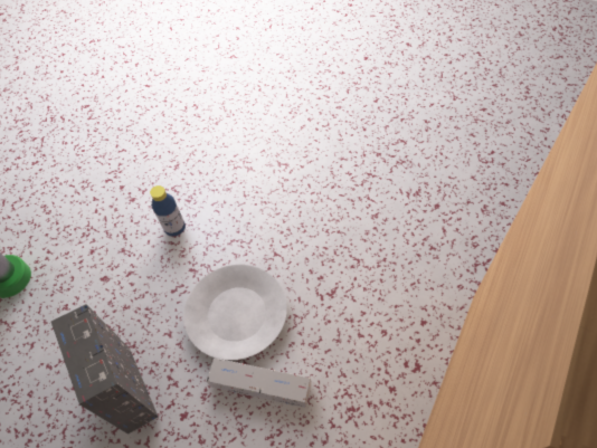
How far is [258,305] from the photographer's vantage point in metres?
1.05

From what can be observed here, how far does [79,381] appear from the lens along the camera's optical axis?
776 mm

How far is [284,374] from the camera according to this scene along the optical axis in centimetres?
93.6

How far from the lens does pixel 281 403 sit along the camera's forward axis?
3.098 feet

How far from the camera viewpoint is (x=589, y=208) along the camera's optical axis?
0.30m

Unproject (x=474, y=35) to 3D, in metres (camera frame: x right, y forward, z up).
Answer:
(0.494, 1.472, 0.528)

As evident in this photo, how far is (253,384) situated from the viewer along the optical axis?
930 millimetres

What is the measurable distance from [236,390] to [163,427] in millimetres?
144

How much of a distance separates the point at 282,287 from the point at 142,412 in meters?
0.35

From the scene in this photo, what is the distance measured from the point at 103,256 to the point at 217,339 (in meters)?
0.33

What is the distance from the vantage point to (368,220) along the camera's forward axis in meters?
1.15

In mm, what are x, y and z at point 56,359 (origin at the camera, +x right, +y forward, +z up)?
(-471, 1019, -264)

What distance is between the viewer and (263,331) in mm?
1016

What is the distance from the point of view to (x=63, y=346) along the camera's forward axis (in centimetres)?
80.8

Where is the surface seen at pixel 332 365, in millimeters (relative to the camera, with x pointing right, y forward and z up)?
(64, 977, -270)

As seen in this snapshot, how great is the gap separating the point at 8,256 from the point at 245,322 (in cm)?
52.8

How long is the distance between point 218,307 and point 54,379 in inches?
13.15
